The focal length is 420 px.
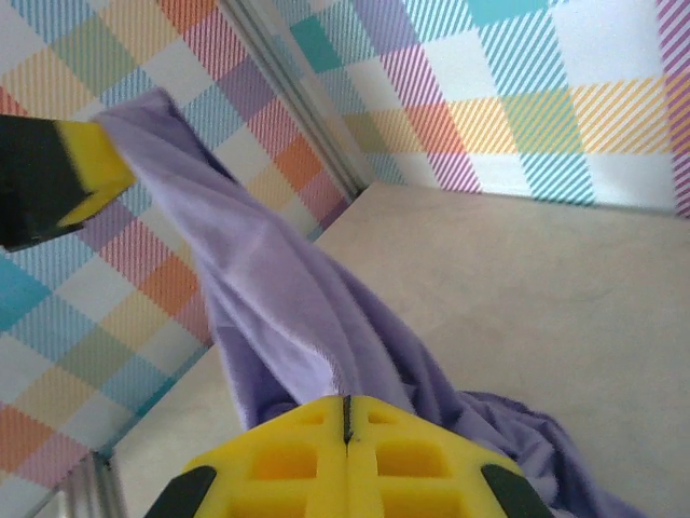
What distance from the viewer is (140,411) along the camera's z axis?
791mm

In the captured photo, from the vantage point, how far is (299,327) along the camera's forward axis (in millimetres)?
162

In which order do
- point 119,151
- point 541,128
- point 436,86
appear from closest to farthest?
point 119,151 < point 541,128 < point 436,86

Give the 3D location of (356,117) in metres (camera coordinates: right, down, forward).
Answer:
(0.030, -0.262, 0.773)

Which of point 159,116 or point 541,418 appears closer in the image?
point 159,116

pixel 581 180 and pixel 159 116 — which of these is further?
pixel 581 180

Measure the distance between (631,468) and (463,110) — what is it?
0.452 metres

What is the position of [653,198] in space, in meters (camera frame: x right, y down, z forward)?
(0.359, -0.071, 0.480)

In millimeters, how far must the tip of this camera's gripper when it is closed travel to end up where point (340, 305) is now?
79

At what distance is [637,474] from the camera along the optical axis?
0.328m

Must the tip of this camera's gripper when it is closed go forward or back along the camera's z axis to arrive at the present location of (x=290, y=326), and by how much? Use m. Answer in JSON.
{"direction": "forward", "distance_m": 0.070}

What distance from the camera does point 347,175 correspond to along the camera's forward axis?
927mm

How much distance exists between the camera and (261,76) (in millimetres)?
797

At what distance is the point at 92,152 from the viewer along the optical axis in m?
0.201

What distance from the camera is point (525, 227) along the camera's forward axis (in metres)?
0.578

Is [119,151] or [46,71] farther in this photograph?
[46,71]

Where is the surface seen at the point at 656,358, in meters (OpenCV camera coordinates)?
(0.285, 0.089, 0.378)

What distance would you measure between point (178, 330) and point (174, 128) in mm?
647

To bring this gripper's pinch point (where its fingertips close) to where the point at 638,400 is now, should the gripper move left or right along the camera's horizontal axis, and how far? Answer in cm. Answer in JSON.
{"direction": "right", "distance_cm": 25.7}

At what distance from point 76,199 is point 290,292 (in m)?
0.117

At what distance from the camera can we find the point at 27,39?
59.4 centimetres

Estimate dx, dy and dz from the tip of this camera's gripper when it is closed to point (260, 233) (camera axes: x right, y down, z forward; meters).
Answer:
(-0.039, -0.048, 0.105)

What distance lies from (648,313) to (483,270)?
0.193m

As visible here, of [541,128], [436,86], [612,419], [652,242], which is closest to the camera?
[612,419]

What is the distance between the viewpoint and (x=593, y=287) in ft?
1.510

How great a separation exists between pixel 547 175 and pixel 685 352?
27.7 centimetres

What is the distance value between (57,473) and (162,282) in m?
0.372
